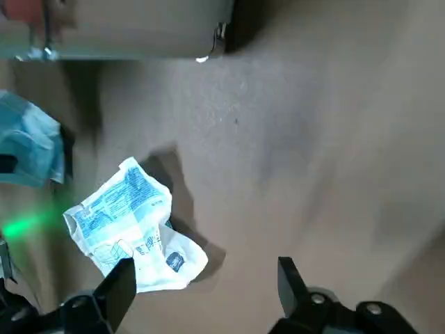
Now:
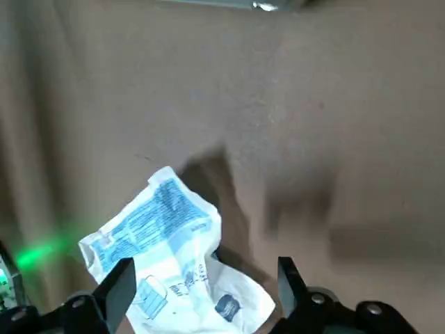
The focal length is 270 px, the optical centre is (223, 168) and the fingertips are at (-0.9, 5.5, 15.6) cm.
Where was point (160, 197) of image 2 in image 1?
[128, 179]
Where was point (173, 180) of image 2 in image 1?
[137, 167]
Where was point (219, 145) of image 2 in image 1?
[172, 142]
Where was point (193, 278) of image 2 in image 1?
[153, 241]
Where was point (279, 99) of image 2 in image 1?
[213, 115]
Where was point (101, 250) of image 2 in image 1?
[82, 219]
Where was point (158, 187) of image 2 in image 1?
[126, 171]
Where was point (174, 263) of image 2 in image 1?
[138, 229]
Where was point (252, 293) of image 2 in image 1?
[193, 252]
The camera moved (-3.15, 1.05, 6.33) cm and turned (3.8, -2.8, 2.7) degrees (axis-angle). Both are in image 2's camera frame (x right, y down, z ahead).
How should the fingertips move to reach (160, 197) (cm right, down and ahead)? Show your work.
Match in image 1: (128, 179)
Lens distortion: small
With the camera's turn undone = (128, 179) rotated by (-3.8, 2.8, -2.7) degrees = (143, 201)
Parallax in x = 143 - 160 = -17 px
Pixels from centre = 143 - 223 = -80 px
Depth = (focal length * move right - pixels from centre * move ahead) / parallax = (270 * (-3.15) - (-80) * 6.33) / (-17) = (-850.5 - (-506.4)) / (-17) = -344.1 / (-17) = 20.2 cm
Right of the camera = (x - centre x) * depth / focal length = (160 - 223) * 20.2 / 270 = -4.7 cm
Down from the camera = (y - centre y) * depth / focal length = (197 - 168) * 20.2 / 270 = 2.2 cm
Offset = (right, down, depth) - fingertips = (-4.7, 2.2, 20.2) - (-0.9, 5.5, 15.6) = (-3.8, -3.3, 4.6) cm
Would closing now pinch that exact spot? no
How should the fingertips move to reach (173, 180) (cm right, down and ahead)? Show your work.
Match in image 1: (137, 167)
Lens distortion: small
With the camera's turn undone = (137, 167) rotated by (-3.8, 2.8, -2.7) degrees = (152, 189)
Parallax in x = 152 - 173 = -21 px
Pixels from centre = 152 - 223 = -71 px
Depth = (focal length * move right - pixels from centre * move ahead) / parallax = (270 * (-3.15) - (-71) * 6.33) / (-21) = (-850.5 - (-449.43)) / (-21) = -401.07 / (-21) = 19.1 cm
Right of the camera = (x - centre x) * depth / focal length = (173 - 223) * 19.1 / 270 = -3.5 cm
Down from the camera = (y - centre y) * depth / focal length = (180 - 168) * 19.1 / 270 = 0.8 cm
Offset = (right, down, depth) - fingertips = (-3.5, 0.8, 19.1) - (-0.9, 5.5, 15.6) = (-2.6, -4.7, 3.5) cm
Would closing now pinch that exact spot? no
